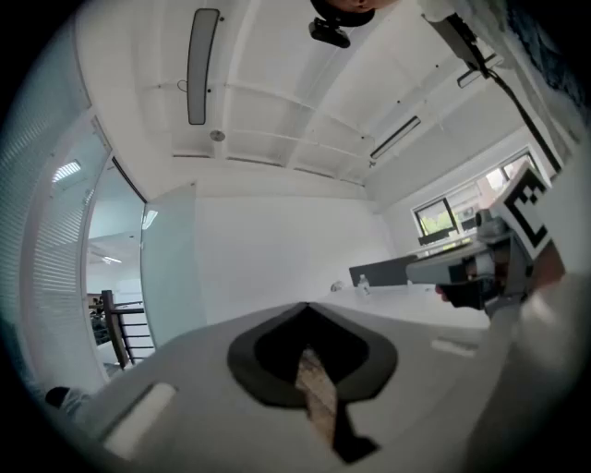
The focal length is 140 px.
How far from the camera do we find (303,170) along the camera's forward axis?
266.0 cm

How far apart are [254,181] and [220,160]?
2.356 feet

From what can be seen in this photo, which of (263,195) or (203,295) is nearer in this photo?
(203,295)

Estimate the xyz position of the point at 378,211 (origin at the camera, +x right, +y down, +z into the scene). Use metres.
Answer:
(1.819, -0.533, 3.023)

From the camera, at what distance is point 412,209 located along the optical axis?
102.61 inches

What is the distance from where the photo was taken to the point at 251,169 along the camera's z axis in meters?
2.213

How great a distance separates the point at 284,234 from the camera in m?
2.019

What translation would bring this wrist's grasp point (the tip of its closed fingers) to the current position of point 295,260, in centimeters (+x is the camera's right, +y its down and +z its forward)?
(-9.3, 33.9, 185.5)

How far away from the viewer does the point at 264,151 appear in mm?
2233

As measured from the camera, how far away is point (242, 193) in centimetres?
202.9

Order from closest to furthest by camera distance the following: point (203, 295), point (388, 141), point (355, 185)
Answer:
point (203, 295), point (388, 141), point (355, 185)

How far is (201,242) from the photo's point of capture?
1.529m

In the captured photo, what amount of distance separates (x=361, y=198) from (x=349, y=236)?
1.289 meters

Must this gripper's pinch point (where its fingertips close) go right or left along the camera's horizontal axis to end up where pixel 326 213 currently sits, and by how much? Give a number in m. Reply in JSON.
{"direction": "right", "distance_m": 0.446}

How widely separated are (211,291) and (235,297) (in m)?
0.311

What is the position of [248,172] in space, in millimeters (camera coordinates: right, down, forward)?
(-889, -1047, 2178)

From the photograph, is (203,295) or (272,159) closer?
(203,295)

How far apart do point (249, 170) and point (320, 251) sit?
71.75 inches

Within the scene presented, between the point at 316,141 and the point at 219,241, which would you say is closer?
the point at 219,241

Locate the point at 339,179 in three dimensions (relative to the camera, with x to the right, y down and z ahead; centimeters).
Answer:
(87.2, -123.1, 299.4)

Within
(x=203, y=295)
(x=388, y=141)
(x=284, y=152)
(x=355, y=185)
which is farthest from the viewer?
(x=355, y=185)

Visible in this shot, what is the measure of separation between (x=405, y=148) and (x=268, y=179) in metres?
2.938

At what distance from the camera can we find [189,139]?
1.582m

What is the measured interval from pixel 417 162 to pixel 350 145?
1453 mm

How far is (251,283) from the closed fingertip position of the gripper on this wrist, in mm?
1758

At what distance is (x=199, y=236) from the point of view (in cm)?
154.1

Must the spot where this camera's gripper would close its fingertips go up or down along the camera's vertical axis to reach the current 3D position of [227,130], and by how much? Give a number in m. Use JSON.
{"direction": "up", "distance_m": 1.431}
